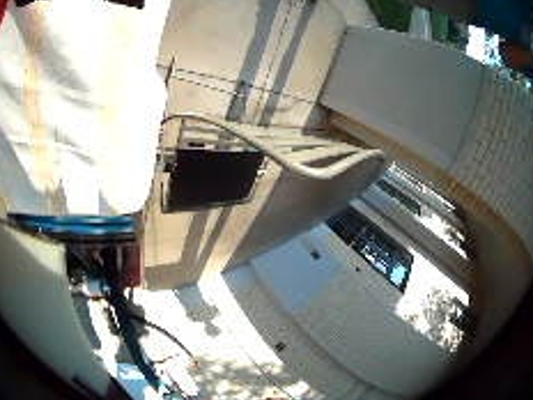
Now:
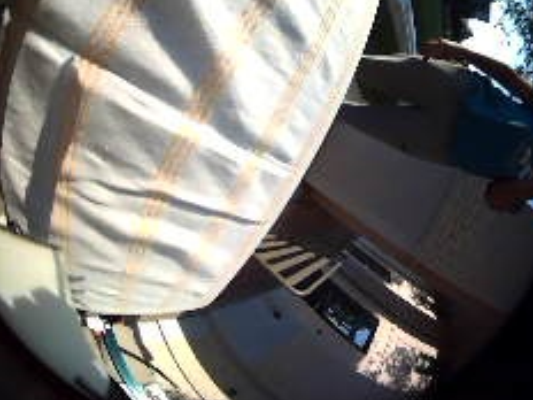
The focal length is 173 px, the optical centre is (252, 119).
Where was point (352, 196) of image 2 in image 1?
[378, 112]
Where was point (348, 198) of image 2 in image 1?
[374, 115]
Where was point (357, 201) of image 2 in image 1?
[384, 116]
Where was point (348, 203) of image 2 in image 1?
[374, 120]
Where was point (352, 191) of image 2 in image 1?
[378, 107]
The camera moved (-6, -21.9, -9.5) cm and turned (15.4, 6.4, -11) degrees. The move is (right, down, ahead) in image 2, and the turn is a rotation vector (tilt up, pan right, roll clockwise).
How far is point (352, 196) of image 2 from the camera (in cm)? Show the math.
Match in image 1: (378, 112)
Lens distortion: too large to triangulate
Depth by eye ≈ 123.6 cm
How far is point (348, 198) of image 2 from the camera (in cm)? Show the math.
Match in image 1: (374, 115)
Lens distortion: too large to triangulate
Depth by eye ≈ 125.4 cm
